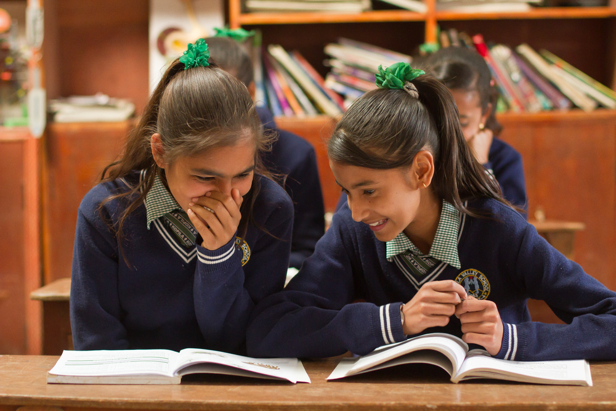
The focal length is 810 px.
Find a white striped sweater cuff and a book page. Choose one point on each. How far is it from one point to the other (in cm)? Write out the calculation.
White striped sweater cuff: pixel (390, 323), depth: about 134.9 cm
Book page: pixel (525, 370), depth: about 126.1 cm
Offset across the image: about 20.9 cm
Depth offset = 134.9 - 126.1 = 8.8 cm
Total distance = sqrt(offset across the image^2 + depth offset^2) = sqrt(20.9^2 + 8.8^2) = 22.7 cm
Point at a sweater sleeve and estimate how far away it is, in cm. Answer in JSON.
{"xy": [240, 281], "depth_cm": 146.4}
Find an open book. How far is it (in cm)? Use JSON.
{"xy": [165, 366], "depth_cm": 128.4}
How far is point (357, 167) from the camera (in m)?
1.42
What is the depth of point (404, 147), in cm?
142.6
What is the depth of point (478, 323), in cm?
131.3
